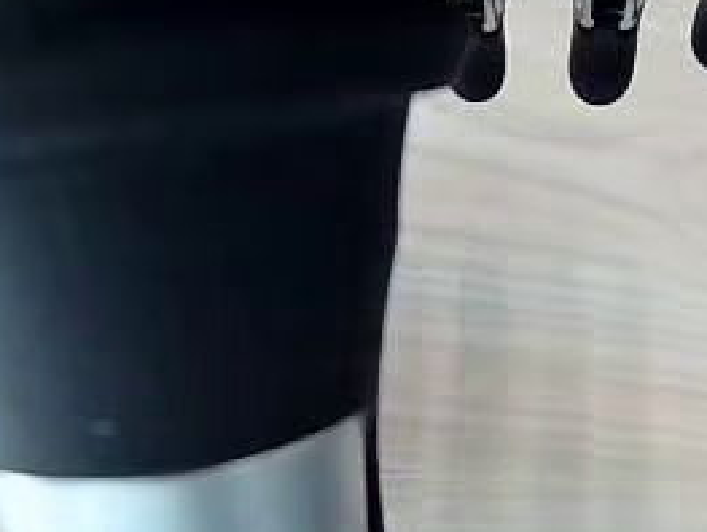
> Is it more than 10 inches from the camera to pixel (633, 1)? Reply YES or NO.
NO
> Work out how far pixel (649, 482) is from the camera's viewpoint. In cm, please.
26.2 centimeters
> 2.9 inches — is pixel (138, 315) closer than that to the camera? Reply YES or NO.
YES
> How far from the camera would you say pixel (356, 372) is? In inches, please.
2.7 inches
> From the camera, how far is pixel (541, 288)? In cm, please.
27.3 centimeters
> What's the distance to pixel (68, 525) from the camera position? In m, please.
0.064 meters
